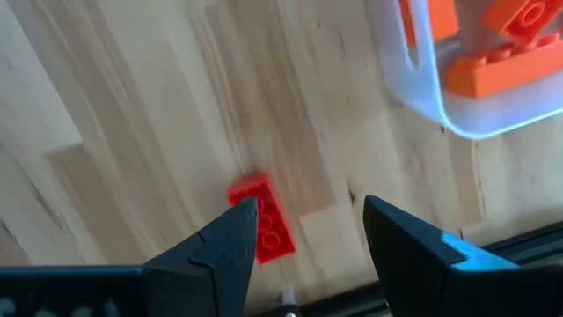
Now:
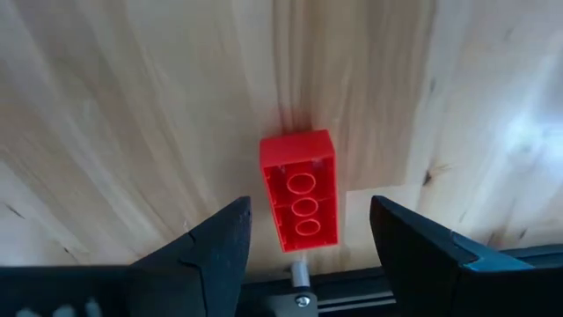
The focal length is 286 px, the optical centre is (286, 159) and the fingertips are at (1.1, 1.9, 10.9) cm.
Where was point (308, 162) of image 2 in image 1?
[256, 188]
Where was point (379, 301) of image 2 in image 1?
[366, 314]
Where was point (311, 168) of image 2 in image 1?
[260, 193]
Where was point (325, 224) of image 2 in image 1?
[281, 234]
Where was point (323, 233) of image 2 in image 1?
[282, 245]
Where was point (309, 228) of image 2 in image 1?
[271, 241]
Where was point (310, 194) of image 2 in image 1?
[264, 211]
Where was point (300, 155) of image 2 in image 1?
[252, 184]
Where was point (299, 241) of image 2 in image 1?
[267, 251]
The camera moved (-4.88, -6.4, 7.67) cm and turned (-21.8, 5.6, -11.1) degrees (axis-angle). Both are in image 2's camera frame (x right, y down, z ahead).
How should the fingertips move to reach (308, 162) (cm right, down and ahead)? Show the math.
Match in image 1: (256, 188)
Lens distortion: small
Without the rotation = (256, 188) rotated by (21.8, -5.6, 11.1) degrees = (231, 67)
Disparity in y = 67 - 162 = -95 px
Pixels from centre = 67 - 159 = -92 px
Depth = (focal length * move down - pixels from centre * move ahead) / disparity = (286 * (-6.4) - (-92) * 7.67) / (-95) = (-1830.4 - (-705.64)) / (-95) = -1124.76 / (-95) = 11.8 cm
Right of the camera = (x - centre x) * depth / focal length = (308 - 286) * 11.8 / 286 = 0.9 cm
Down from the camera = (y - centre y) * depth / focal length = (162 - 159) * 11.8 / 286 = 0.1 cm
From the fingertips = (right, down, depth) - fingertips = (0.9, 0.1, 11.8) - (1.1, 1.9, 10.9) = (-0.2, -1.8, 0.9) cm
Between the fingers? maybe
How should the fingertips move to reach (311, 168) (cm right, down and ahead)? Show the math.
Match in image 1: (260, 193)
Lens distortion: small
Without the rotation = (260, 193) rotated by (21.8, -5.6, 11.1) degrees = (235, 74)
Disparity in y = 74 - 168 = -94 px
Pixels from centre = 74 - 159 = -85 px
Depth = (focal length * move down - pixels from centre * move ahead) / disparity = (286 * (-6.4) - (-85) * 7.67) / (-94) = (-1830.4 - (-651.95)) / (-94) = -1178.45 / (-94) = 12.5 cm
Right of the camera = (x - centre x) * depth / focal length = (311 - 286) * 12.5 / 286 = 1.1 cm
Down from the camera = (y - centre y) * depth / focal length = (168 - 159) * 12.5 / 286 = 0.4 cm
From the fingertips = (right, down, depth) - fingertips = (1.1, 0.4, 12.5) - (1.1, 1.9, 10.9) = (0.0, -1.5, 1.6) cm
Between the fingers? no
